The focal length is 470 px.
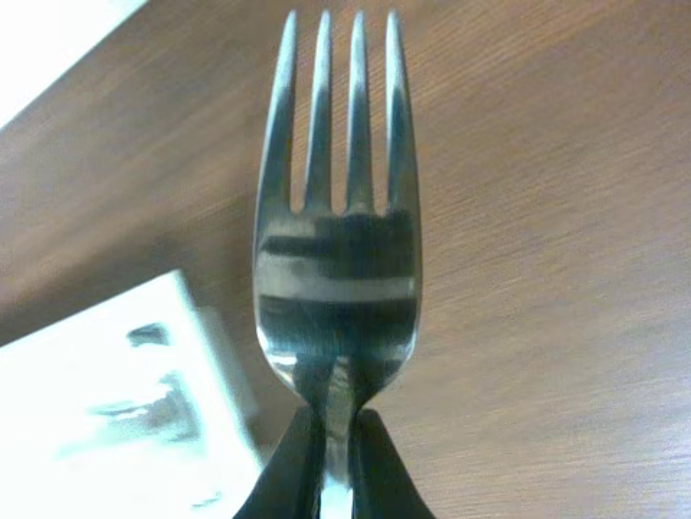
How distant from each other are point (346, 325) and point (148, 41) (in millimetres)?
305

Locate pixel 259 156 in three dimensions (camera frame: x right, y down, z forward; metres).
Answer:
(-0.054, -0.065, 0.294)

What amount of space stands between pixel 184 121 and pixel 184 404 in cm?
20.5

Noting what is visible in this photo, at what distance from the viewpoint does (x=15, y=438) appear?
17.45 inches

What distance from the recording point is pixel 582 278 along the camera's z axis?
0.231 m

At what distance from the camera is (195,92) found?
305mm

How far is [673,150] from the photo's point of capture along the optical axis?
0.208 meters

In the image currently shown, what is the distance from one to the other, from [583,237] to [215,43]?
0.800ft

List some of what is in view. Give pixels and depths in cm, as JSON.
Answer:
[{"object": "fork", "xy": [337, 274], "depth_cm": 9.1}]

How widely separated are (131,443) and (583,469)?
332 millimetres

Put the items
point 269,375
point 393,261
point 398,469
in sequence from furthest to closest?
point 269,375
point 393,261
point 398,469

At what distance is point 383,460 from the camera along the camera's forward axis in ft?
0.228

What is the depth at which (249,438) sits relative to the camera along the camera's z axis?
0.334 m

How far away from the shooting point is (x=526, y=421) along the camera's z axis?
0.253 m

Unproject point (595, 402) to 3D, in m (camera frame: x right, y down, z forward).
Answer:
(0.126, 0.072, 0.238)

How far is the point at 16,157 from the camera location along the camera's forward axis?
0.386 meters

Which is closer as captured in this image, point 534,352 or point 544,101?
point 544,101

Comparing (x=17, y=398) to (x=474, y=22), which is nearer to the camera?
(x=474, y=22)
